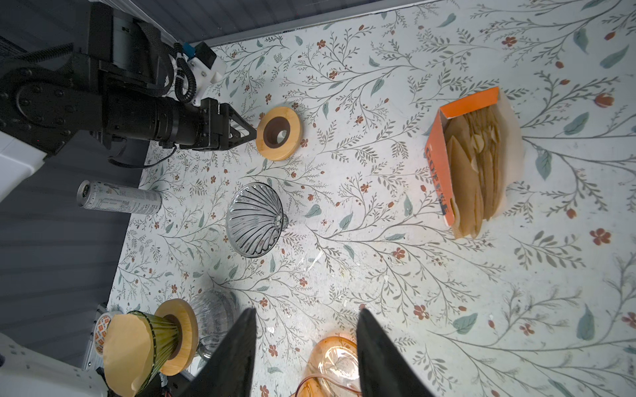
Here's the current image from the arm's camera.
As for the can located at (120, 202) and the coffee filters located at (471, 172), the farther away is the can.
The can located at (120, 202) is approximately 2.2 inches in width.
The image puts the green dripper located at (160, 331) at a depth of 12.0 inches.
